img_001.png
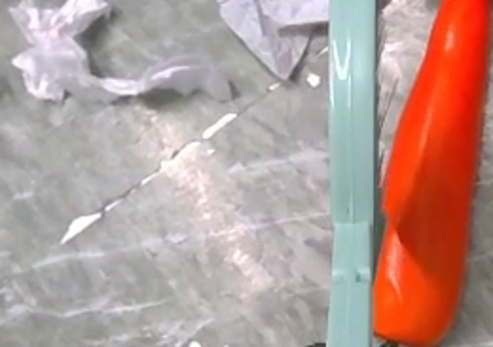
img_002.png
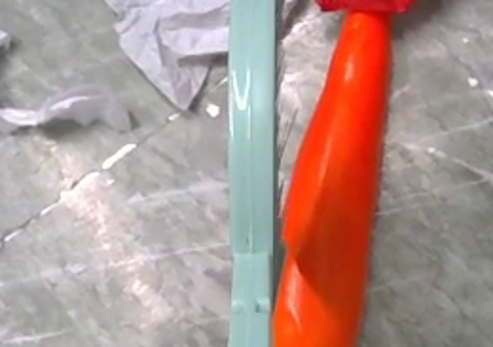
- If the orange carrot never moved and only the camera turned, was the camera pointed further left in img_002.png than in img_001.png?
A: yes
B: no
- B: no
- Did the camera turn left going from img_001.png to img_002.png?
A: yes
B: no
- B: no
